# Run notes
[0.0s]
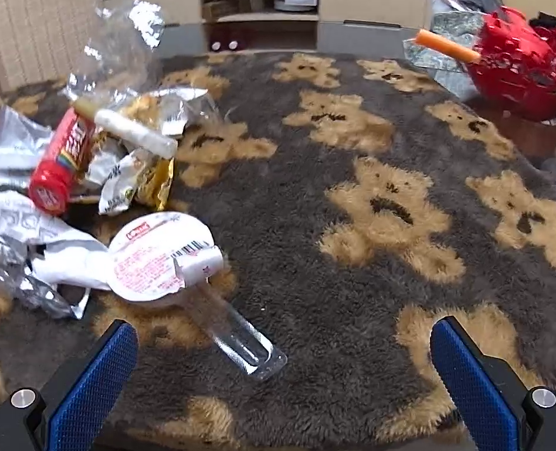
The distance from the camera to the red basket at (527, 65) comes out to 13.5 inches.
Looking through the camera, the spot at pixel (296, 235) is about 9.6 inches away.
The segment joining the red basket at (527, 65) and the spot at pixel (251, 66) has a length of 15.2 inches.
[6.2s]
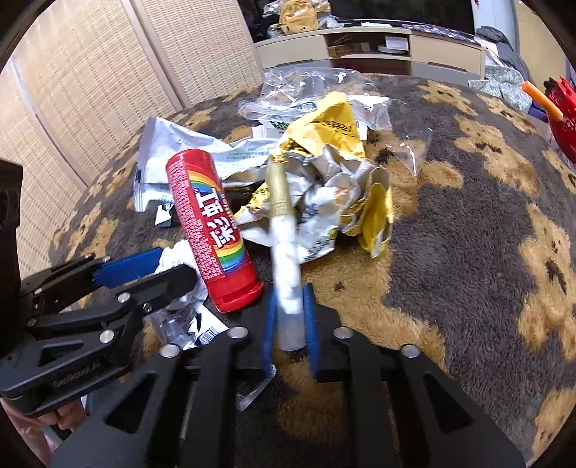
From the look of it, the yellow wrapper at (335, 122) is 4.5 inches from the camera.
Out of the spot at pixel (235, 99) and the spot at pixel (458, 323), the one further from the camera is the spot at pixel (235, 99).
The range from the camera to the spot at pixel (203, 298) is 5.4 inches.
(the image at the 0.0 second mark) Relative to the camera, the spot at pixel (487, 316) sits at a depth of 7.4 inches.
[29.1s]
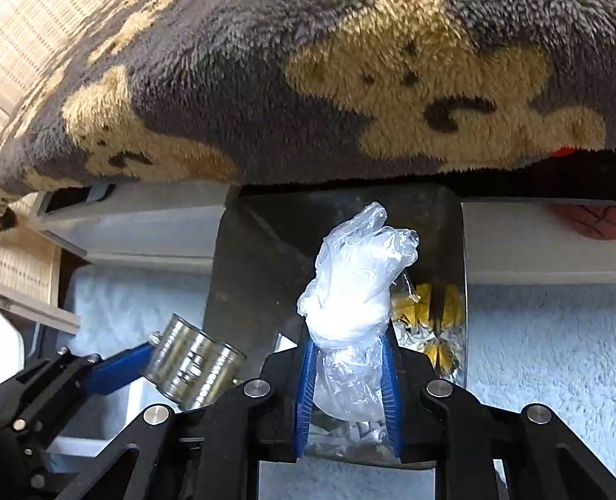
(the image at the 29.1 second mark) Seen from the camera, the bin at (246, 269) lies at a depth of 10.1 inches.
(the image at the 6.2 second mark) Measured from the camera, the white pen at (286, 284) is 4.2 inches away.
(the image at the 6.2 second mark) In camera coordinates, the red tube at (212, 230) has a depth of 4.3 inches.
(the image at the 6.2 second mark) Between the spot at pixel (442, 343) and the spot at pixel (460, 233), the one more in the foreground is the spot at pixel (442, 343).
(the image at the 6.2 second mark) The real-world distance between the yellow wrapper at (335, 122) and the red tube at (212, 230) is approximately 3.6 inches.
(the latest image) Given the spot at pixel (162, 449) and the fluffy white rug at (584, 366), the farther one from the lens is the fluffy white rug at (584, 366).
